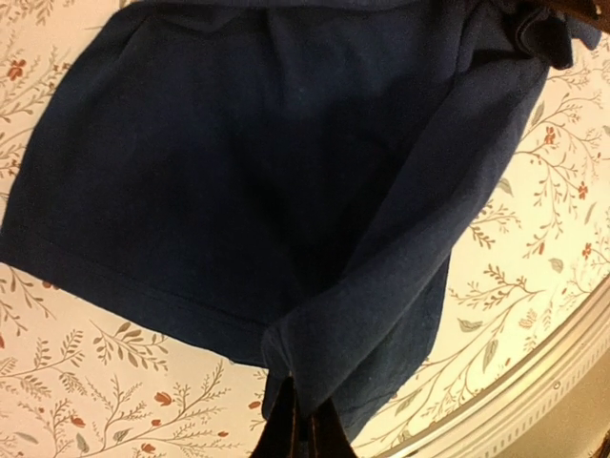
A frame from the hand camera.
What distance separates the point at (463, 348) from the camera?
21.6 centimetres
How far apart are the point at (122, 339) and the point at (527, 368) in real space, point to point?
34.3 centimetres
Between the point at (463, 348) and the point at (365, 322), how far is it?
15.5 centimetres
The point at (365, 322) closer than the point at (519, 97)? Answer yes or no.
Yes
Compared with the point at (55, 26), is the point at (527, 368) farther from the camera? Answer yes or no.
Yes
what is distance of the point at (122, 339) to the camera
16.6 centimetres
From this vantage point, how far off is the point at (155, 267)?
16.1 centimetres
